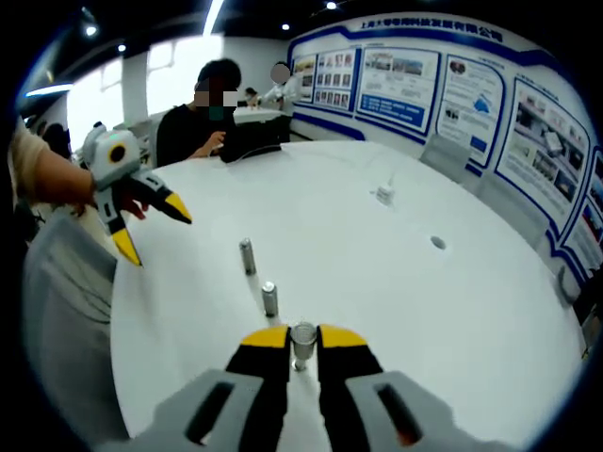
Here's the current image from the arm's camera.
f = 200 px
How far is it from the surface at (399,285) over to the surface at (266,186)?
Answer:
14.1 inches
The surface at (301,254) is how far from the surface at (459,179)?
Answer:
72.5 inches
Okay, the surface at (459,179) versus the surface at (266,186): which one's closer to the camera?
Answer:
the surface at (266,186)
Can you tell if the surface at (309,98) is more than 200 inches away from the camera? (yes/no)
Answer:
no
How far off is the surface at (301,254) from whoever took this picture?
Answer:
11.8 inches
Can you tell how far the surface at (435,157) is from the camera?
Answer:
59.0 inches
